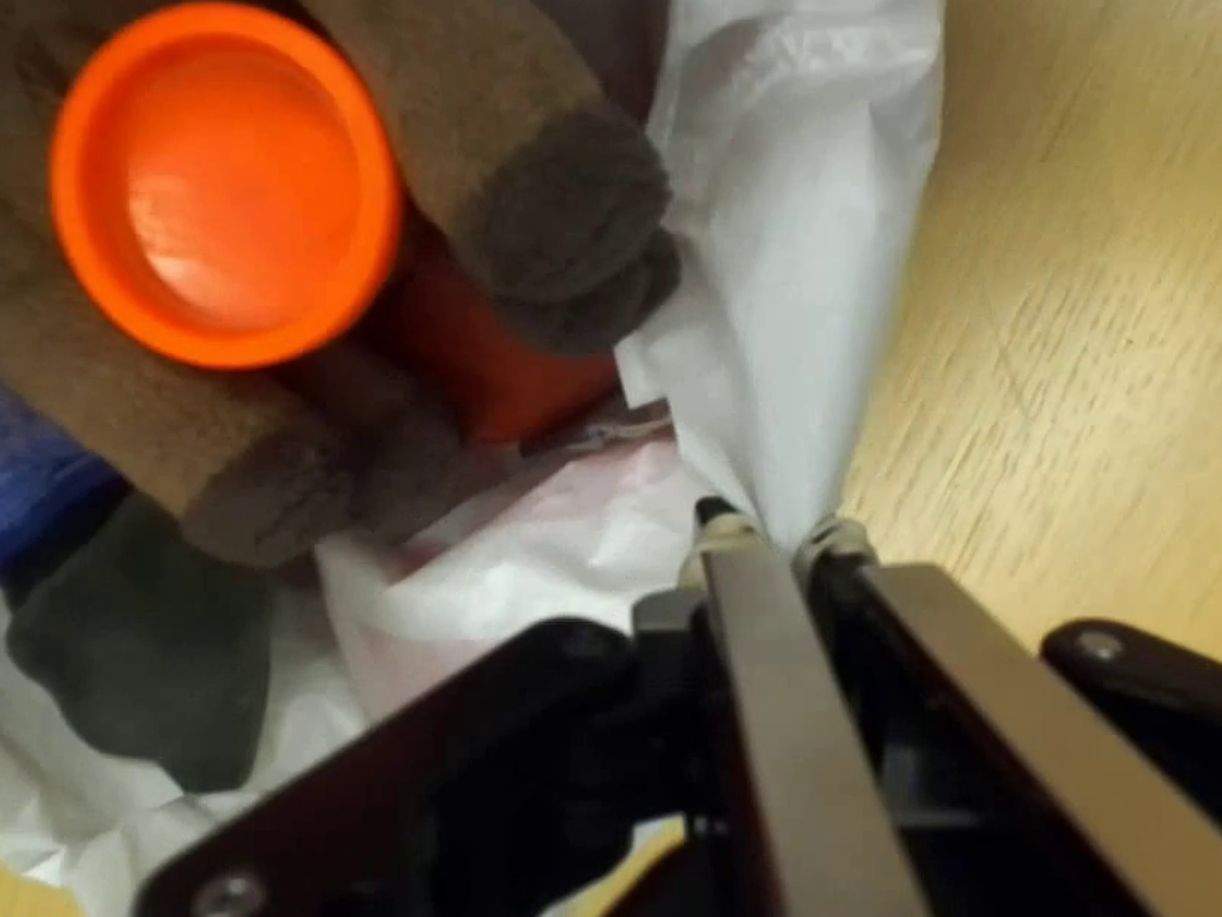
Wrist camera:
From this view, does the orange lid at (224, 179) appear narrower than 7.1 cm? Yes
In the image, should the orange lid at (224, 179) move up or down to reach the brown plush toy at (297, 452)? Down
